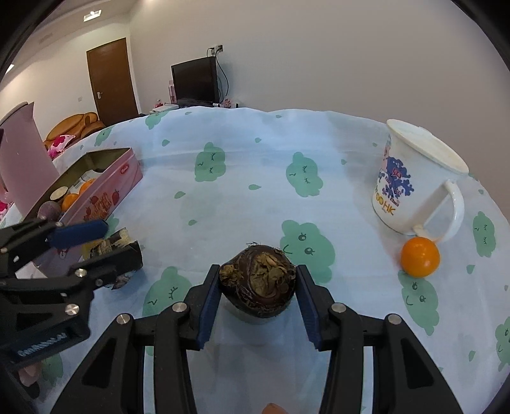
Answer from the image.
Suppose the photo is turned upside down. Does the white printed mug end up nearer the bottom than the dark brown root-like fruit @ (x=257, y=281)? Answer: yes
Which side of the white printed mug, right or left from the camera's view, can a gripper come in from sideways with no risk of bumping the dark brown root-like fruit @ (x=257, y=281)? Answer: right
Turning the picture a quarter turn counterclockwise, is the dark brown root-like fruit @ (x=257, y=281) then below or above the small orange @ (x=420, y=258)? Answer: below
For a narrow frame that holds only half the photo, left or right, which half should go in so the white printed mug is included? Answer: right
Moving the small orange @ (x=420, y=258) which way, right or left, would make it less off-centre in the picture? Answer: left
